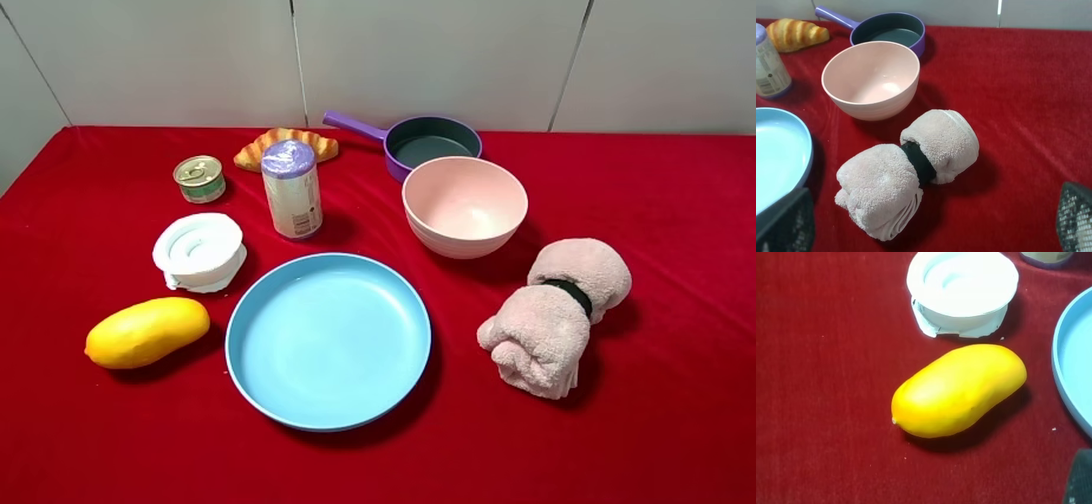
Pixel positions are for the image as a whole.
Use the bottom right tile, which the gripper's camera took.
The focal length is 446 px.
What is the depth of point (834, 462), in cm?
36.8
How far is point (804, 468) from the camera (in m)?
0.366
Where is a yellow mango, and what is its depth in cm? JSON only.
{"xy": [958, 389], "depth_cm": 34.2}
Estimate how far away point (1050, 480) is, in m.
0.360
